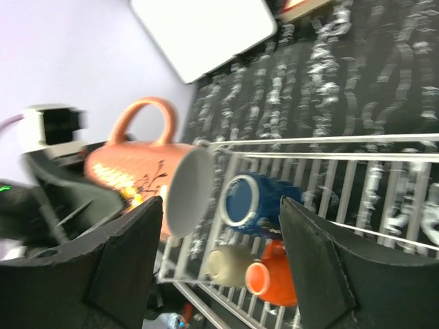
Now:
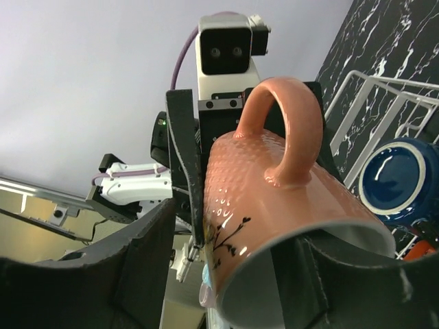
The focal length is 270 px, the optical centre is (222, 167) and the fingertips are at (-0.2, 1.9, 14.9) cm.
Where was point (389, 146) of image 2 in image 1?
[234, 179]
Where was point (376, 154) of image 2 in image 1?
[228, 186]
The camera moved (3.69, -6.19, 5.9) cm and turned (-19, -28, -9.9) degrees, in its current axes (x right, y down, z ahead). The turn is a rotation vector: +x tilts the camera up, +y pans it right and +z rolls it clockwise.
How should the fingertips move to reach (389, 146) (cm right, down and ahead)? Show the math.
Match in image 1: (234, 179)
Lens distortion: small
Without the rotation = (234, 179) rotated by (19, 28, 9.9) degrees = (392, 96)
Disparity in y = 96 − 146 = -50 px
Pixels from centre = 96 − 167 = -71 px
Depth = (focal length × move down − pixels from centre × move ahead) ÷ disparity = (270 × (-6.19) − (-71) × 5.9) ÷ (-50) = (-1671.3 − (-418.9)) ÷ (-50) = -1252.4 ÷ (-50) = 25.0 cm
Right of the camera ≈ 15.7 cm
Down from the camera ≈ -2.0 cm
Offset = (right, down, depth) − fingertips = (15.7, -2.0, 25.0) − (-0.2, 1.9, 14.9) = (15.9, -3.9, 10.1) cm
If I closed now, would that point be between the fingertips? no
